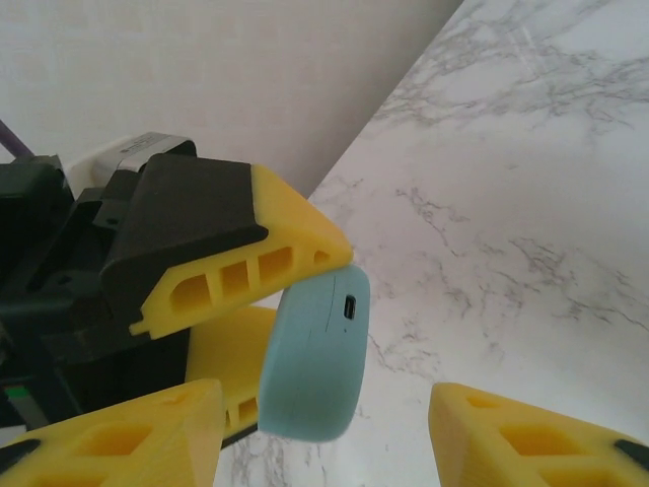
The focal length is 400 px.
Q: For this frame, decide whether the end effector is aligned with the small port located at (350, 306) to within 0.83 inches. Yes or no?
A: Yes.
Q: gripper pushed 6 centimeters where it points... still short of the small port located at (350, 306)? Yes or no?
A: No.
